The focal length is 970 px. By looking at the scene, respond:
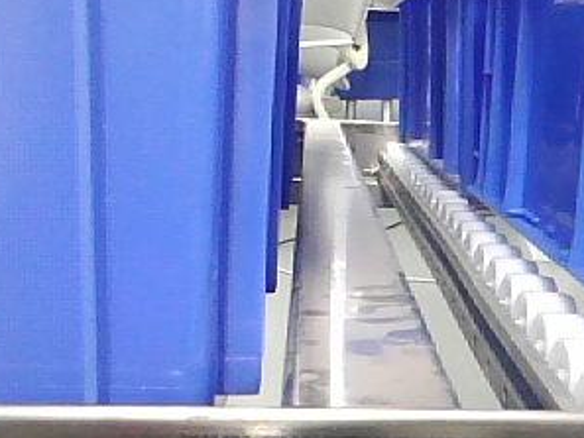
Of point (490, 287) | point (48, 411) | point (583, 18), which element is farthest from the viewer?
point (490, 287)

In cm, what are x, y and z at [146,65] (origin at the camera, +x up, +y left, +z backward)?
(3.6, 3.4, -23.0)

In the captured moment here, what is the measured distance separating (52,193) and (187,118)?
37 millimetres

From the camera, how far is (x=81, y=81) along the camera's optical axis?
230 millimetres

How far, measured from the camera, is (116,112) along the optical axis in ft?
0.759

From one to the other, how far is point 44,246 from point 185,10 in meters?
0.066

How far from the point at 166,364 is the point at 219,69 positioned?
0.075 metres

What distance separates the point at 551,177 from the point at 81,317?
28.7 cm

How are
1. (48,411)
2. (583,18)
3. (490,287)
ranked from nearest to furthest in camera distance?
1. (48,411)
2. (583,18)
3. (490,287)

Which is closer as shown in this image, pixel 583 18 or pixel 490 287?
pixel 583 18

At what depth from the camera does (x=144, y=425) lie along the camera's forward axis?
221 mm

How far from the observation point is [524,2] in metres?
0.516

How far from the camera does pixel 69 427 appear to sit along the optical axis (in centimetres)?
22.1

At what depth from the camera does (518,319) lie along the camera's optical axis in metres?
0.431

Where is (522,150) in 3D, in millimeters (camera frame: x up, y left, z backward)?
(37, -124, -516)

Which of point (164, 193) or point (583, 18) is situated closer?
point (164, 193)

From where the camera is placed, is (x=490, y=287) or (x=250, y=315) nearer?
(x=250, y=315)

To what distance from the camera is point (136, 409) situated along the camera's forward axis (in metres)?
0.230

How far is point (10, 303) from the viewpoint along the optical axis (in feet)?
0.786

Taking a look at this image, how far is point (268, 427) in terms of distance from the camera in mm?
222

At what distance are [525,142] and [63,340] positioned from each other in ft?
1.099

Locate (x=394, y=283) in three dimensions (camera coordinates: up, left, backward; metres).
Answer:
(-0.030, -0.047, -0.439)

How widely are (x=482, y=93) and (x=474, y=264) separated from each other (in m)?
0.129
